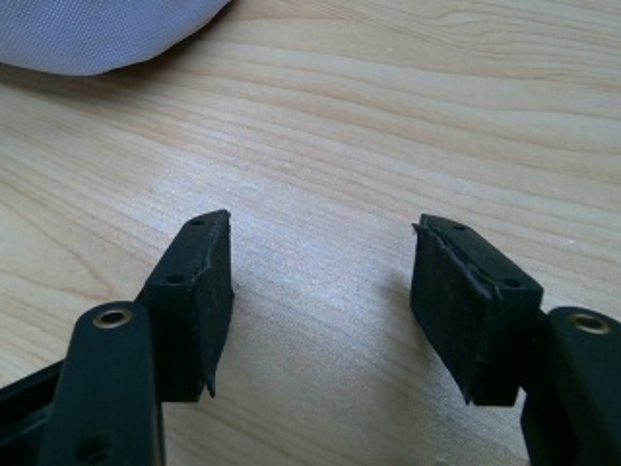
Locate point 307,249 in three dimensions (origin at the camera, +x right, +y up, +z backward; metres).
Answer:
(-0.001, -0.004, -0.115)

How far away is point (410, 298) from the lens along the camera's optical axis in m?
0.109

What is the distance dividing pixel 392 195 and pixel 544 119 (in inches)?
2.48

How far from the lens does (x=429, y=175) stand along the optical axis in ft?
0.425

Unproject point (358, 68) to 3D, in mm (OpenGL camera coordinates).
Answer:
(17, 59, -152)

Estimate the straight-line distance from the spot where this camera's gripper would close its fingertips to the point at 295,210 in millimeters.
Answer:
17

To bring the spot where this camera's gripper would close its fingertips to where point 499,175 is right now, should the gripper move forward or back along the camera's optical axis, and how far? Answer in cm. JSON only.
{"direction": "forward", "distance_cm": 1.8}

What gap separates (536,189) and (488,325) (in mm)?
78

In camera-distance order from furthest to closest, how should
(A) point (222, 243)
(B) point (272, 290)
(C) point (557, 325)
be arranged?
(B) point (272, 290) → (A) point (222, 243) → (C) point (557, 325)

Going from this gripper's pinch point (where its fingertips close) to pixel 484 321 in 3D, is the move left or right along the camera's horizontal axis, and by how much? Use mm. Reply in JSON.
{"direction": "right", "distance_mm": 24}

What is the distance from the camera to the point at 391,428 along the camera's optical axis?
94 millimetres

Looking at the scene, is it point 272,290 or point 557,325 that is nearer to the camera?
point 557,325

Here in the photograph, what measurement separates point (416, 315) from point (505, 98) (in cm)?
8.9

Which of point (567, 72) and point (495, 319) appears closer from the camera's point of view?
point (495, 319)

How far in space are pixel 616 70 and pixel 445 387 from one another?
5.41 inches

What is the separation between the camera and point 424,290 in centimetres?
9.0

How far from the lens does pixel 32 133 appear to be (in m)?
0.130

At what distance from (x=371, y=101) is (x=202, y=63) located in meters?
0.062

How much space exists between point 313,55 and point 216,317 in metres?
0.114

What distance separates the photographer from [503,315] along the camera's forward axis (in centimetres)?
6.7

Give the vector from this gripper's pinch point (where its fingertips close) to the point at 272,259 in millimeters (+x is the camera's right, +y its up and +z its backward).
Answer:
(-13, -1, 0)

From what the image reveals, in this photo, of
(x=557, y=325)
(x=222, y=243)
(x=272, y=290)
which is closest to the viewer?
(x=557, y=325)

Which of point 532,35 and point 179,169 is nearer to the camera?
point 179,169

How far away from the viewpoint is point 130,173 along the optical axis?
12.4 cm

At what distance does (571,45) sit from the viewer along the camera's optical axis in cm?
16.5

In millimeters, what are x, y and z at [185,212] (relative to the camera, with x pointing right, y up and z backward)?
(-36, 6, -118)

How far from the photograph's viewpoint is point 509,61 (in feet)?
0.519
